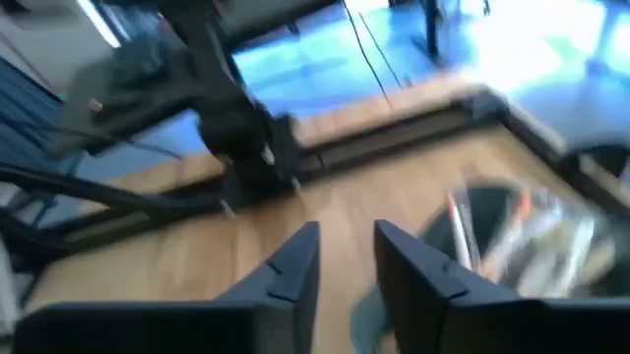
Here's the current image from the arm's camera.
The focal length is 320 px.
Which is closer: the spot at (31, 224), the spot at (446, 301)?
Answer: The spot at (446, 301) is nearer the lens.
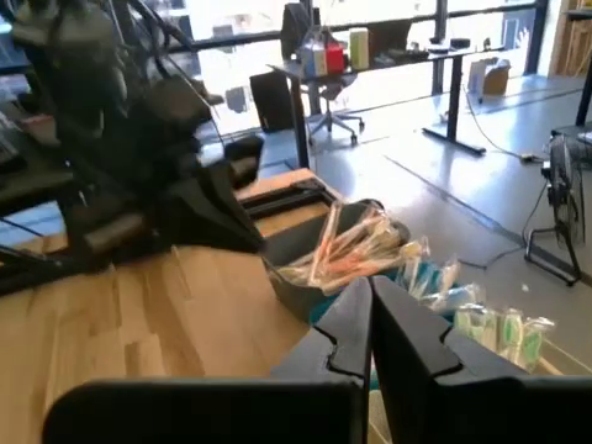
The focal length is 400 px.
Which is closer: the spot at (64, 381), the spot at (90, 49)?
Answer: The spot at (90, 49) is nearer the lens.
